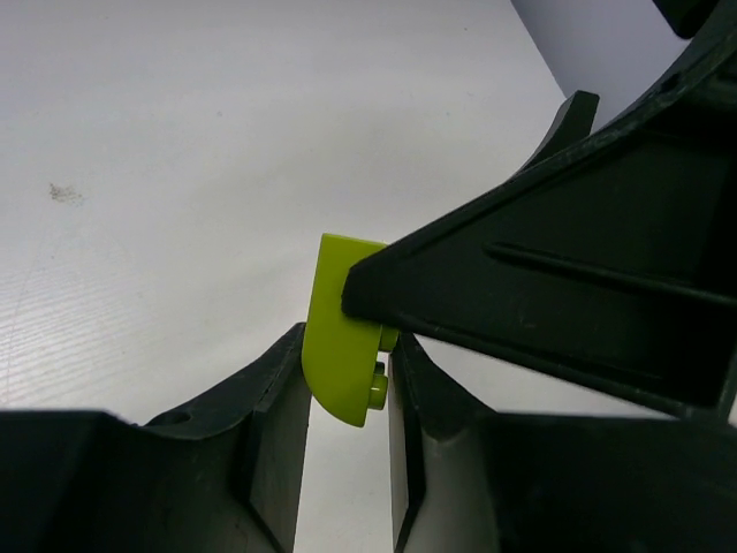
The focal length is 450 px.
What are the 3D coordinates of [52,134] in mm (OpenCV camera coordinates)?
(-225, -108, 322)

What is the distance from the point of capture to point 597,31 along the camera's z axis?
0.603 meters

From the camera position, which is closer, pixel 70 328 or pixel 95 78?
pixel 70 328

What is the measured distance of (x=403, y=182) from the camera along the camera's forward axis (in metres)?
0.449

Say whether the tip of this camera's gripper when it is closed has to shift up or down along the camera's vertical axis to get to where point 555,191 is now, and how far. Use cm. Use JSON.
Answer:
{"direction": "up", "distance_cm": 3.7}

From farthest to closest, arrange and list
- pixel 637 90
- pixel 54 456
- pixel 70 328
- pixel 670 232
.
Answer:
pixel 637 90
pixel 70 328
pixel 670 232
pixel 54 456

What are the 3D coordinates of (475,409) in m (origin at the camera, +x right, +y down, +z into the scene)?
(0.020, 0.022, 0.080)

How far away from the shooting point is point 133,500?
0.041 metres

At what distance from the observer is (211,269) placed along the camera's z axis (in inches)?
13.42

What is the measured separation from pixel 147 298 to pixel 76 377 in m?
0.066

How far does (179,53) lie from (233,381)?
0.387 metres

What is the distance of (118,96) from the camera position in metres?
0.351

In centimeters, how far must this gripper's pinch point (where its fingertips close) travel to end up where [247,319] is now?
20.9

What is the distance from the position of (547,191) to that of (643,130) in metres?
0.022

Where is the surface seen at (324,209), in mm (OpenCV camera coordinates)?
(-35, -66, 400)

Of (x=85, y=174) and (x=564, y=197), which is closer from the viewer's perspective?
(x=564, y=197)

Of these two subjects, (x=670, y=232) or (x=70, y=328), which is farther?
(x=70, y=328)

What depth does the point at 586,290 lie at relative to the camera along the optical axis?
9.6cm

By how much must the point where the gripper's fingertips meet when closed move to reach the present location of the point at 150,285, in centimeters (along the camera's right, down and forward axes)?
(-14.6, -1.6, 16.9)

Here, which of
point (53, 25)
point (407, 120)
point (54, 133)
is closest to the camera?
point (54, 133)

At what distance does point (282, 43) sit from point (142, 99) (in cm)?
15.4

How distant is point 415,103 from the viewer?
491 millimetres

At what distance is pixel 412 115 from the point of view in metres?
0.483

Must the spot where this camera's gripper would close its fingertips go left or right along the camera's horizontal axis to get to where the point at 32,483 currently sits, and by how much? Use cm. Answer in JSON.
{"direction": "left", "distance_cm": 1.8}

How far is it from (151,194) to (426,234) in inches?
11.89

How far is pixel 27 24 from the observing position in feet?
1.107

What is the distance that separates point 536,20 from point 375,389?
73.2 cm
